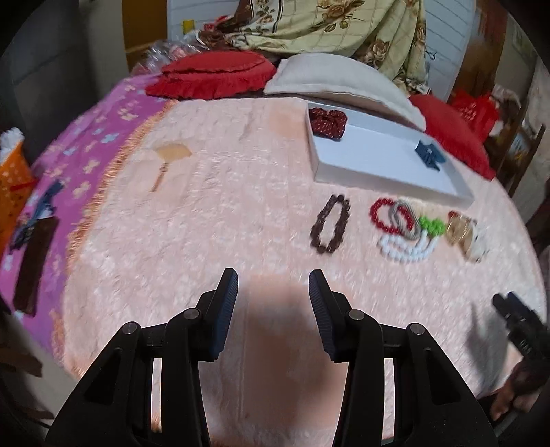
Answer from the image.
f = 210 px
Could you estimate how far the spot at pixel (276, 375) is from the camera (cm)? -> Around 14.0 cm.
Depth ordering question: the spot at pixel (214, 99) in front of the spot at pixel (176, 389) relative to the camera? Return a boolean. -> False
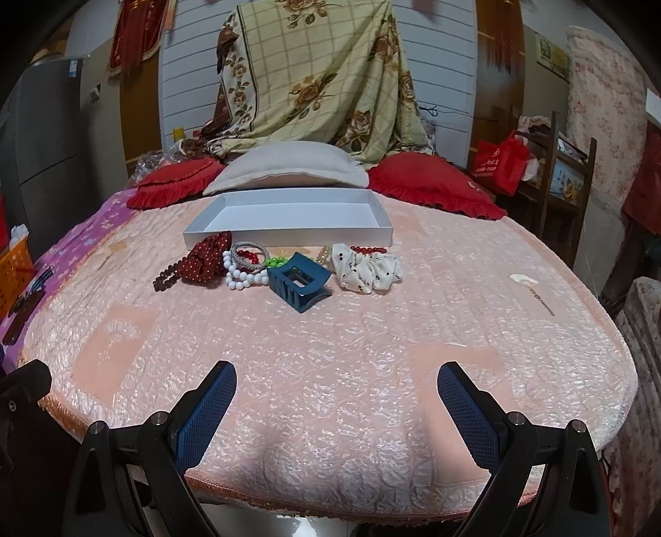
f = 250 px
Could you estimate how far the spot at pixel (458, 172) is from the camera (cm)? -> Around 58.6 cm.
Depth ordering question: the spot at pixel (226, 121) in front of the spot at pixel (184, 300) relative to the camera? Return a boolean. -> False
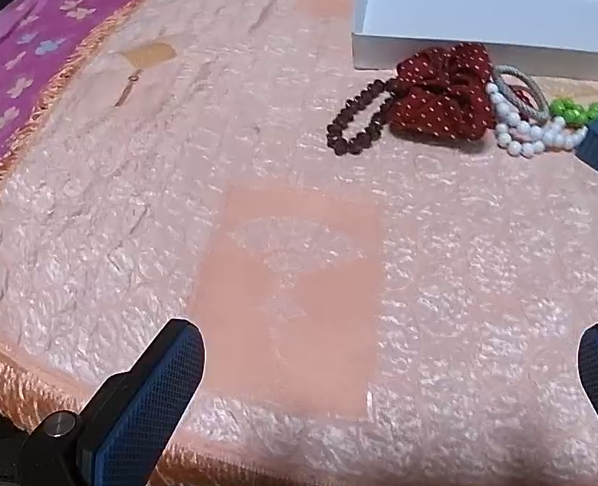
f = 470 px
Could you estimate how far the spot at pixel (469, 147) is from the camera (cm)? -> Around 29.6 cm.
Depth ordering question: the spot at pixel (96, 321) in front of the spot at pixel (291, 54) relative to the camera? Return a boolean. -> True
